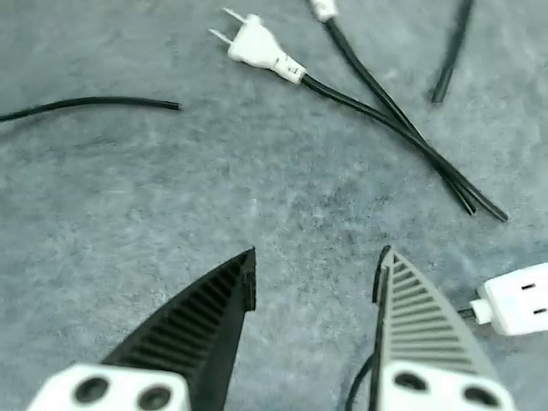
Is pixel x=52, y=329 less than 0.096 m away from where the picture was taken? No
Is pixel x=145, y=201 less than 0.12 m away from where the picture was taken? No
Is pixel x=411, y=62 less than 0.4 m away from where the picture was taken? Yes
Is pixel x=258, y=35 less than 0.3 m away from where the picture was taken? Yes
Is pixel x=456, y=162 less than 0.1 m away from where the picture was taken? No
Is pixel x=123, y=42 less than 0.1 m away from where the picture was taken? No
